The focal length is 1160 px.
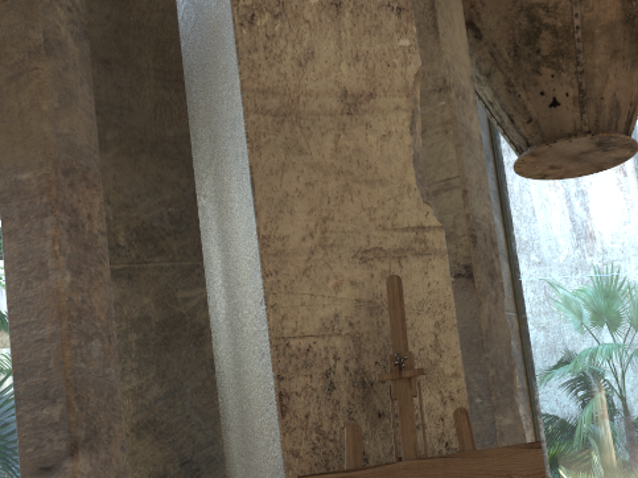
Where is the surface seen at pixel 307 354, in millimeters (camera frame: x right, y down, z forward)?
(-37, 360, 3623)

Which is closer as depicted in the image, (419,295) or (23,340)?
(419,295)

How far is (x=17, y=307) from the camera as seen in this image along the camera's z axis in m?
5.05

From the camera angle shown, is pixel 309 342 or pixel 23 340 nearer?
pixel 309 342

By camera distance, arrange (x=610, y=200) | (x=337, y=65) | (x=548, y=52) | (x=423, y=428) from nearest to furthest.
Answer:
(x=423, y=428)
(x=337, y=65)
(x=548, y=52)
(x=610, y=200)

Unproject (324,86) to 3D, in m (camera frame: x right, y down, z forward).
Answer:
(0.02, -0.50, 3.90)

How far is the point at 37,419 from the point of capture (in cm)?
489

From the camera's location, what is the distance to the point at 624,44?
7.22m

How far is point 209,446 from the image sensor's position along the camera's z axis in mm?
7217

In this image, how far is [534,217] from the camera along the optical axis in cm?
5114

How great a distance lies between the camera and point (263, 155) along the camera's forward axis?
12.4ft

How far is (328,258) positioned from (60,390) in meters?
1.66

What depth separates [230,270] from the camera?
4198 mm

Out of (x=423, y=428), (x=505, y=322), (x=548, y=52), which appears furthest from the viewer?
(x=548, y=52)

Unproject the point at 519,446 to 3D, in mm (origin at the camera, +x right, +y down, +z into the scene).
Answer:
(551, 571, 3128)

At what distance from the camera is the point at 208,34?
437 centimetres

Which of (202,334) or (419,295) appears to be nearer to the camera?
(419,295)

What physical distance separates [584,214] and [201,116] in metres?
48.6

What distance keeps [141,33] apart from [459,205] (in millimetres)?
2999

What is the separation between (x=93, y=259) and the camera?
515 centimetres

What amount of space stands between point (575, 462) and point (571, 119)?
4099 centimetres

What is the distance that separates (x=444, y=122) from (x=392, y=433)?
8.62ft

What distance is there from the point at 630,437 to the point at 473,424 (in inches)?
1707
